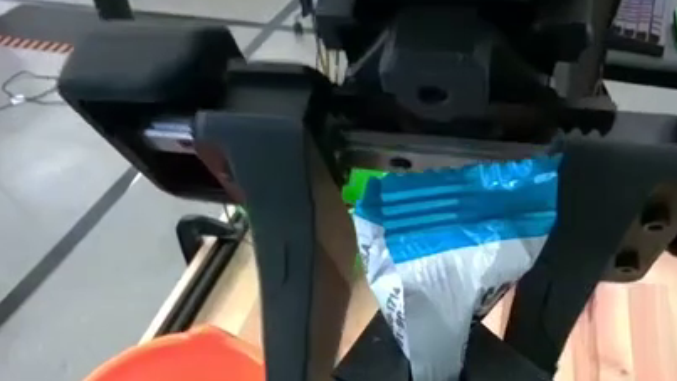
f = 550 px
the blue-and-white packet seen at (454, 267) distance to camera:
0.08 metres
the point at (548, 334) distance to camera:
0.10 metres
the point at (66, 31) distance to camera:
3.19 metres
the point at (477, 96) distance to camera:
0.12 metres
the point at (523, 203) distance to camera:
0.08 metres
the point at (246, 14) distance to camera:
3.24 metres
